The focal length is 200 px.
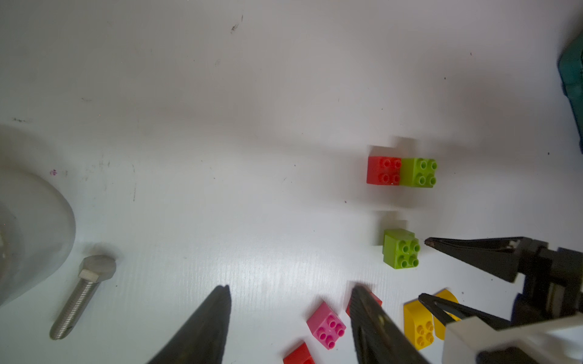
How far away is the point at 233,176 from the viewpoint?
207 mm

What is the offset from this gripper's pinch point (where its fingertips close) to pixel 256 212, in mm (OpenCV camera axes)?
(-37, -20, 122)

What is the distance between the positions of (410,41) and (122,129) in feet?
1.10

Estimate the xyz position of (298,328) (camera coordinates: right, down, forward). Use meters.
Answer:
(0.010, 0.165, 0.242)

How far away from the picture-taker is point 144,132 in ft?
0.60

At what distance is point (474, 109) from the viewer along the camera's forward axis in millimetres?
302

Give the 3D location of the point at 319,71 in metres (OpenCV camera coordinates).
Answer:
(0.032, -0.115, 0.227)

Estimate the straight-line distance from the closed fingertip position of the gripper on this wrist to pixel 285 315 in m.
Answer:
0.17

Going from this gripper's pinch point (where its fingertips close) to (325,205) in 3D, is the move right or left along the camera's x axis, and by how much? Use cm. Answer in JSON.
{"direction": "right", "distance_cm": 4.2}

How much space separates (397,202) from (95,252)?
13.00 inches

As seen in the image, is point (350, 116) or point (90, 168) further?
point (350, 116)

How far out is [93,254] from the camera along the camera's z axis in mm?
177

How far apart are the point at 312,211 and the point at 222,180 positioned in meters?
0.10

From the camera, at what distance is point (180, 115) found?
189mm

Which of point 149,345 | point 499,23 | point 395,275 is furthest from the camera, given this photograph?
point 499,23

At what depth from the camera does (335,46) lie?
0.754ft

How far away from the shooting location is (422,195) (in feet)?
0.93

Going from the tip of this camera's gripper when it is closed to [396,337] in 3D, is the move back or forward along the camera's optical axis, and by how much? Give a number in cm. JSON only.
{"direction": "back", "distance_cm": 3.1}

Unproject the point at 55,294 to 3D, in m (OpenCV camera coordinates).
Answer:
(-0.199, 0.089, 0.172)

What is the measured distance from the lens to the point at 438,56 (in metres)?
0.27

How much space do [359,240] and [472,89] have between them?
26.9 centimetres

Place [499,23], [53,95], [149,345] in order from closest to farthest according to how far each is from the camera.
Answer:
[53,95] → [149,345] → [499,23]

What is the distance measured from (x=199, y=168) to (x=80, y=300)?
137 mm

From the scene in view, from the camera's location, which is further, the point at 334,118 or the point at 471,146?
the point at 471,146

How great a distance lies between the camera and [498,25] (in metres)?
0.30

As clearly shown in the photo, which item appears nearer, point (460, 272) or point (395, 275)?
point (395, 275)

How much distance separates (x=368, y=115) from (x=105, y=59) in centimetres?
26.4
